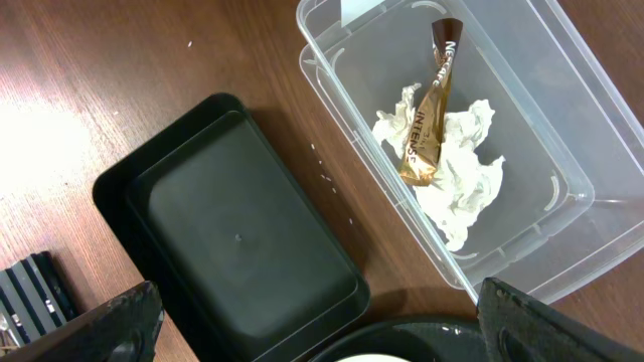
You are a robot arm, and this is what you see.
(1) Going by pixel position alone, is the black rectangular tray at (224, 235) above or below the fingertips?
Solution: above
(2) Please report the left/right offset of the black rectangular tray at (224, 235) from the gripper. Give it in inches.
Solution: left: 4.4
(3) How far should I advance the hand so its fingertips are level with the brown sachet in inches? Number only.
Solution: 9.3
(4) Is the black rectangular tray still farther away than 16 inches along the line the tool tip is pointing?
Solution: nope
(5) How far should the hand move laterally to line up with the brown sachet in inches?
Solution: right: 3.8
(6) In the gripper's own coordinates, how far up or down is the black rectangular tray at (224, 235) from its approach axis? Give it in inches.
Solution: down: 5.7
